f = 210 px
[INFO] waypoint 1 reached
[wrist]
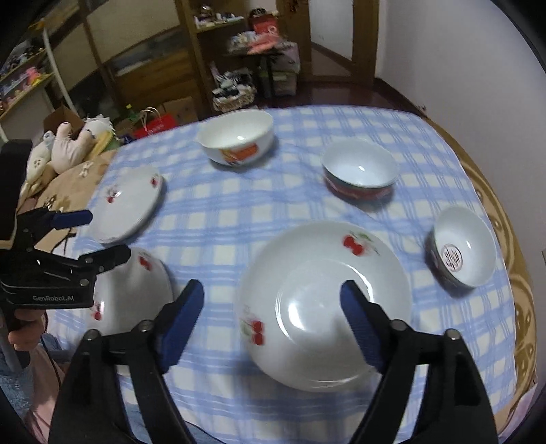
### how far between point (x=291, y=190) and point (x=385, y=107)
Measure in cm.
167.2 cm

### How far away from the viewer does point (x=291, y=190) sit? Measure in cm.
29.9 cm

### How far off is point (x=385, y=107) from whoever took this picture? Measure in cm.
135.3 cm

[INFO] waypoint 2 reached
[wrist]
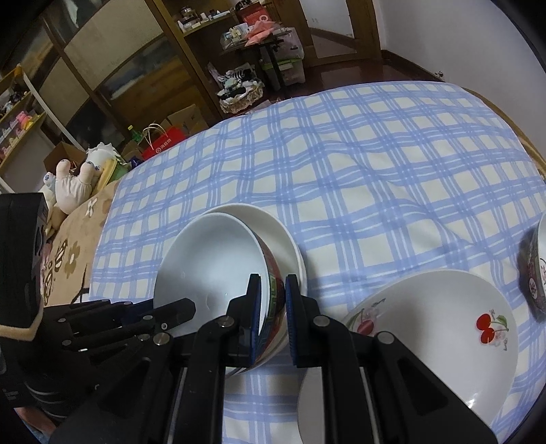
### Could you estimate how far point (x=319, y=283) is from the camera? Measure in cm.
17.4 cm

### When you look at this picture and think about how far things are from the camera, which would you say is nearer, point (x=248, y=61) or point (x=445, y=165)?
point (x=445, y=165)

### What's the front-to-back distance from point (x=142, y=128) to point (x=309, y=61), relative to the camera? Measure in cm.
20.2 cm

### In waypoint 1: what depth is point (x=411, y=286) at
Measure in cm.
19.7 cm

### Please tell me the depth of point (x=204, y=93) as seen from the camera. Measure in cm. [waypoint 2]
105.6 cm

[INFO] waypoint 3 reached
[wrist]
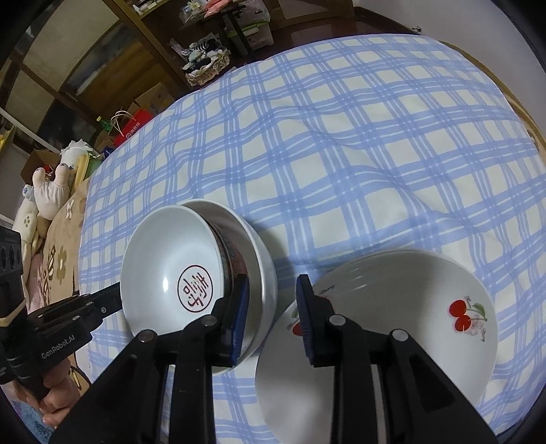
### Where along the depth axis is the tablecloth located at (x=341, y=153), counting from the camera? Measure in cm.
17.1 cm

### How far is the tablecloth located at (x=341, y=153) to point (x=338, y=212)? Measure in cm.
5.4 cm

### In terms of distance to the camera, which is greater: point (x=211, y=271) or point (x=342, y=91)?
point (x=342, y=91)

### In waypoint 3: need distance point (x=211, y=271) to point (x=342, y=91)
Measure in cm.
24.2 cm

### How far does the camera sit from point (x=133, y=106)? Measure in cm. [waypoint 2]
103.5 cm

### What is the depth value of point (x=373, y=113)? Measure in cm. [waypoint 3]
18.3 cm

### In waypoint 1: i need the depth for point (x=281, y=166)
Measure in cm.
33.1 cm

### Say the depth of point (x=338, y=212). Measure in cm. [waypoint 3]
16.3 cm

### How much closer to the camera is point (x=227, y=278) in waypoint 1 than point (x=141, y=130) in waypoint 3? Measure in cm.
9.0 cm

